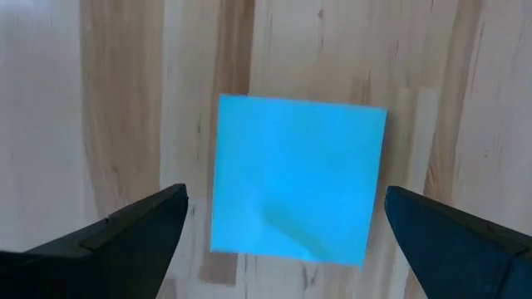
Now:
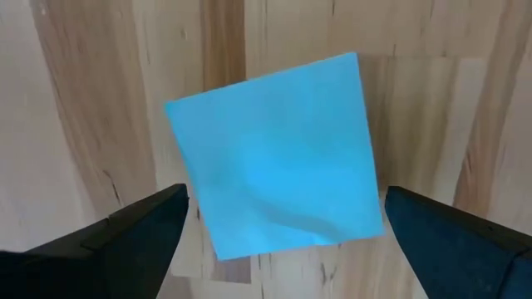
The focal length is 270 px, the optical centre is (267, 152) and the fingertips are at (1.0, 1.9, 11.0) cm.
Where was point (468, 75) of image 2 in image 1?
[426, 103]
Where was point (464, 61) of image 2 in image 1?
[422, 91]
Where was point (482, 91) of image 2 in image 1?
[438, 116]
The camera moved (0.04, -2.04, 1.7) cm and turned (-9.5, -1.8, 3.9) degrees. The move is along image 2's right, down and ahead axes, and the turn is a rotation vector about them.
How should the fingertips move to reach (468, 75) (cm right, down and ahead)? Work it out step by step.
In image 1: (426, 103)
Lens distortion: small
With the camera's turn undone = (426, 103) rotated by (9.5, 1.8, -3.9) degrees = (440, 41)
Parallax in y = 41 - 75 = -34 px
Pixels from centre = 41 - 152 = -111 px
Depth = (focal length * move down - pixels from centre * move ahead) / parallax = (270 * (-2.04) - (-111) * 1.7) / (-34) = (-550.8 - (-188.7)) / (-34) = -362.1 / (-34) = 10.7 cm
Right of the camera = (x - centre x) * depth / focal length = (468 - 267) * 10.7 / 270 = 8.0 cm
Down from the camera = (y - centre y) * depth / focal length = (75 - 152) * 10.7 / 270 = -3.1 cm
From the fingertips = (right, down, depth) - fingertips = (8.0, -3.1, 10.7) - (1.0, 1.9, 11.0) = (7.0, -5.0, -0.3) cm
Would closing now pinch that exact spot? no
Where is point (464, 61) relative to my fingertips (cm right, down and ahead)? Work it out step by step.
In image 1: (422, 91)
Lens distortion: small
With the camera's turn undone = (422, 91) rotated by (9.5, 1.8, -3.9) degrees = (436, 28)
Parallax in y = 28 - 61 = -33 px
Pixels from centre = 28 - 152 = -124 px
Depth = (focal length * move down - pixels from centre * move ahead) / parallax = (270 * (-2.04) - (-124) * 1.7) / (-33) = (-550.8 - (-210.8)) / (-33) = -340 / (-33) = 10.3 cm
Right of the camera = (x - centre x) * depth / focal length = (464 - 267) * 10.3 / 270 = 7.5 cm
Down from the camera = (y - centre y) * depth / focal length = (61 - 152) * 10.3 / 270 = -3.5 cm
From the fingertips = (right, down, depth) - fingertips = (7.5, -3.5, 10.3) - (1.0, 1.9, 11.0) = (6.5, -5.4, -0.7) cm
Would closing now pinch that exact spot? no
